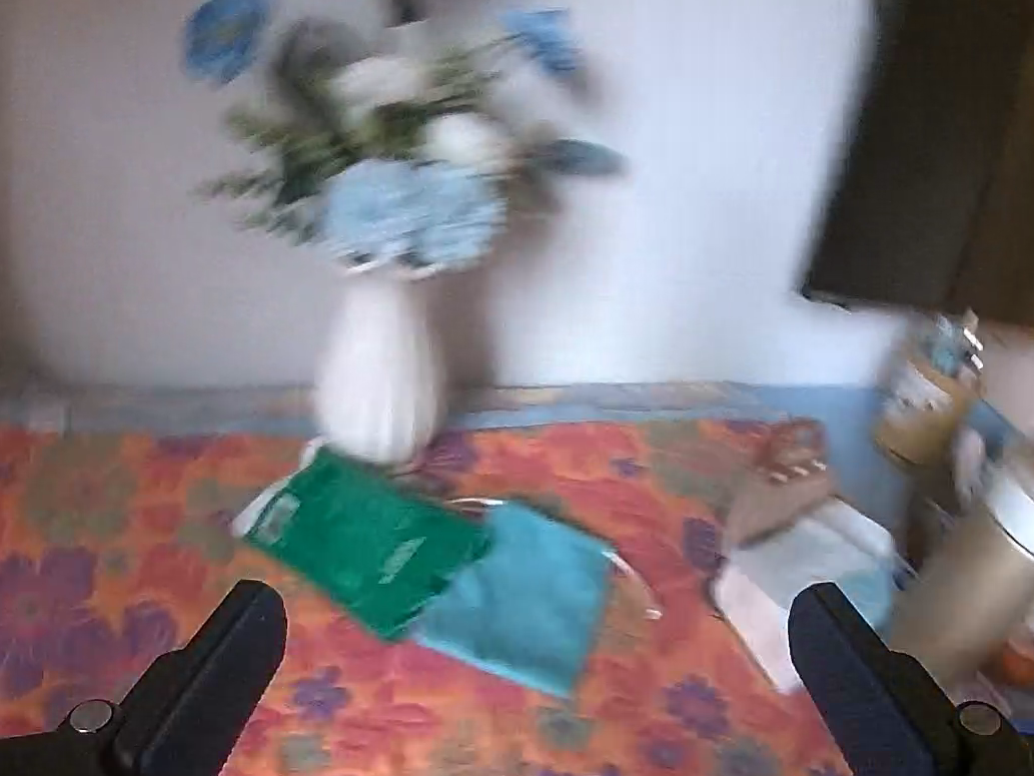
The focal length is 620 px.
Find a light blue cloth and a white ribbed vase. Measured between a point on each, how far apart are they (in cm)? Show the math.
Light blue cloth: at (530, 604), depth ≈ 35.3 cm
White ribbed vase: at (379, 373), depth ≈ 37.6 cm
Gap across the image ≈ 16.7 cm
Depth gap = 37.6 − 35.3 = 2.3 cm
Distance = √(gap across the image² + depth gap²) = √(16.7² + 2.3²) = 16.9 cm
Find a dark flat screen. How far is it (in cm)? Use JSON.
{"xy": [1000, 143], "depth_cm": 44.5}
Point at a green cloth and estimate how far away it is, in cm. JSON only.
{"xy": [369, 544], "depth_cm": 35.2}
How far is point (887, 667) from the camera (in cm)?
7.4
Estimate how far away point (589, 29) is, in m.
0.404
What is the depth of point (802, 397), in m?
0.658
